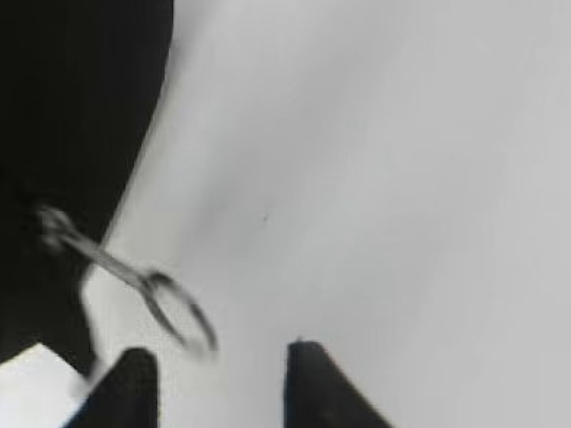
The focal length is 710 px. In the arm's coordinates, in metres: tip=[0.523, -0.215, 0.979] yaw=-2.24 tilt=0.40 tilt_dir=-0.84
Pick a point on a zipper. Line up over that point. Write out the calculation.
Zipper: pixel (127, 278)
Spot straight below the gripper: (186, 296)
Offset right in the image ≈ -0.026 m
Offset up in the image ≈ 0.009 m
Image right, in the arm's axes = (cos(yaw), sin(yaw)) = (cos(-2.24), sin(-2.24)) = (-0.620, -0.784)
Image up, in the arm's axes = (-sin(yaw), cos(yaw)) = (0.784, -0.620)
Move = offset right * image right + offset up * image up = -0.026 * (-0.620, -0.784) + 0.009 * (0.784, -0.620) = (0.023, 0.015) m
Target = tip + move = (0.523, -0.215) + (0.023, 0.015) = (0.546, -0.200) m
Distance to move = sqrt(0.023^2 + 0.015^2) = 0.027 m
Lined up before moving (within 0.02 m)? 0.027 >= 0.02, so no
